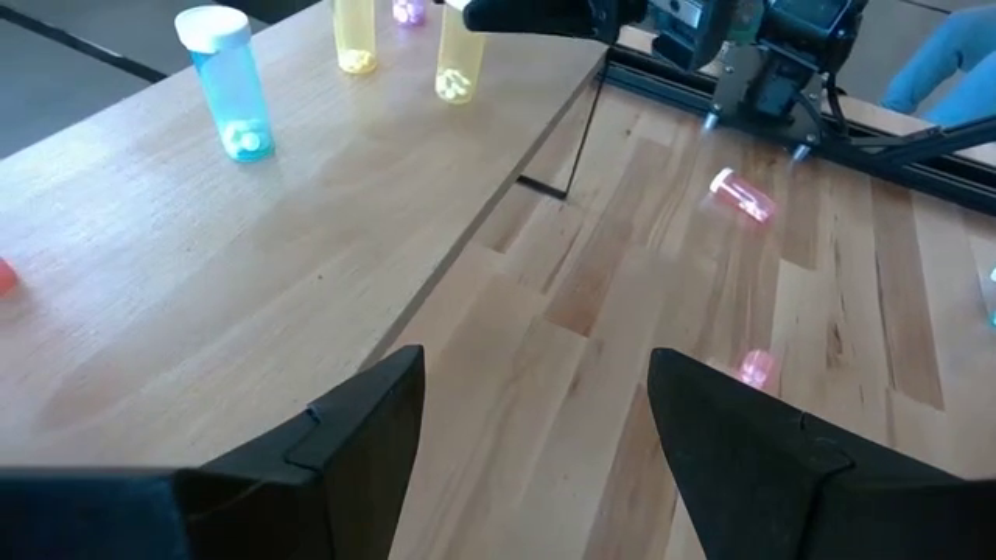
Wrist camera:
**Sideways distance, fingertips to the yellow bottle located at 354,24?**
Left: 9.4 cm.

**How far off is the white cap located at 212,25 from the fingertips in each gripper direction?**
Left: 12.4 cm, up: 8.4 cm and forward: 12.3 cm.

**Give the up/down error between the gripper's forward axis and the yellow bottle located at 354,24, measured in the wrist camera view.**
Up: 9.7 cm.

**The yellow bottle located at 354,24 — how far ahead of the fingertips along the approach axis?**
Around 21.8 cm.

